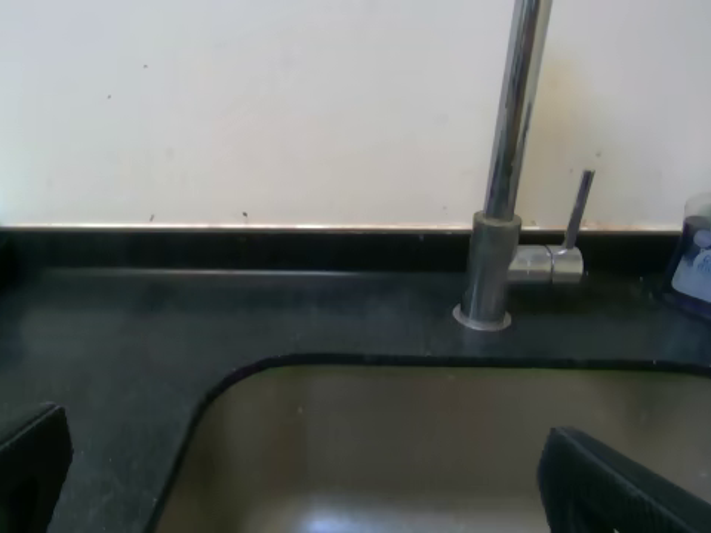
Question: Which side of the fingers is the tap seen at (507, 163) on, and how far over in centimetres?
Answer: Right: 14cm

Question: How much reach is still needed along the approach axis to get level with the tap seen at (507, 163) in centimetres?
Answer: ~28cm

